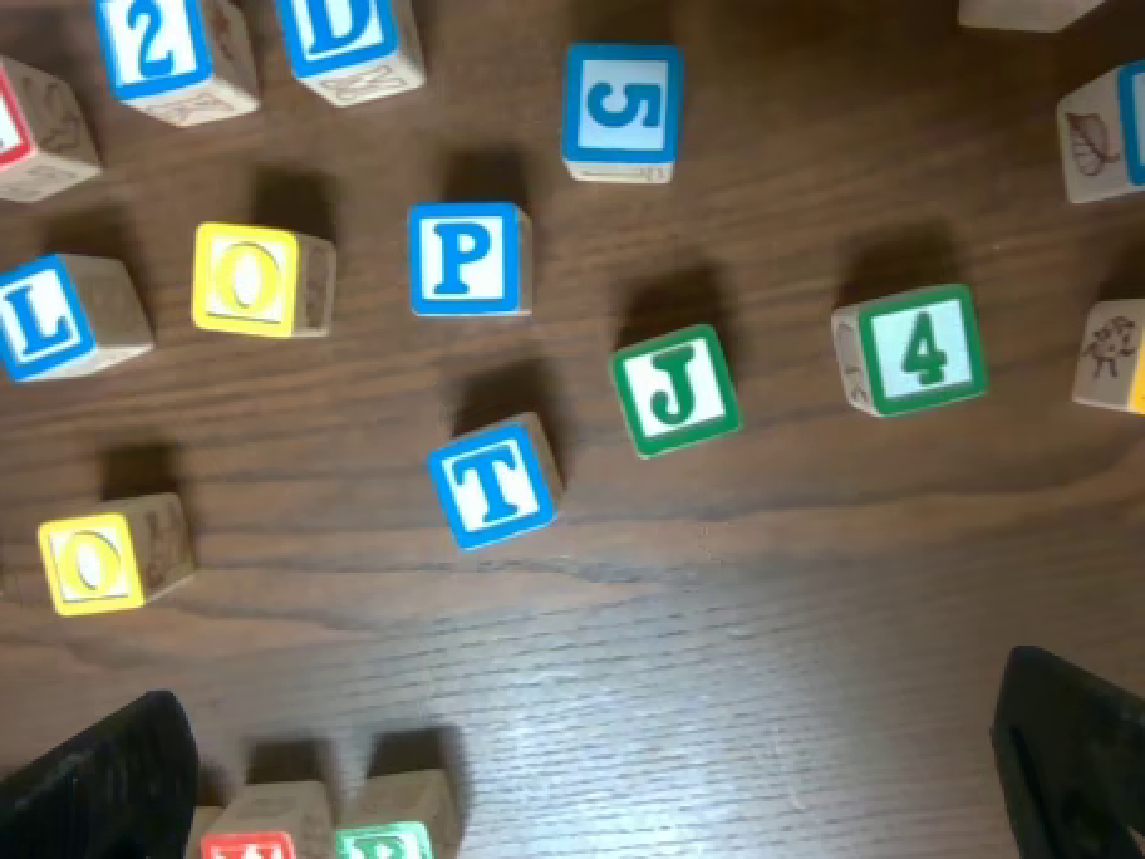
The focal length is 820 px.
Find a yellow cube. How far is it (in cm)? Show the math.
Location: (262, 267)
Edge pixels: (193, 275), (335, 288)
Apparent size = sqrt((335 - 193)^2 + (288 - 275)^2) = 143 px
Physical size: about 4.0 cm
Distance = focal length * physical size / apparent size = 820 * 4.0 / 143 = 22.9 cm
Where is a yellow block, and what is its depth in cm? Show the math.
Location: (84, 541)
Edge pixels: (82, 518), (99, 614)
Apparent size = sqrt((99 - 82)^2 + (614 - 518)^2) = 97 px
Physical size: about 3.0 cm
Distance = focal length * physical size / apparent size = 820 * 3.0 / 97 = 25.4 cm
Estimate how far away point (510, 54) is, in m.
0.242
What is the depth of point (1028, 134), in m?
0.232
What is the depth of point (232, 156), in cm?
25.4
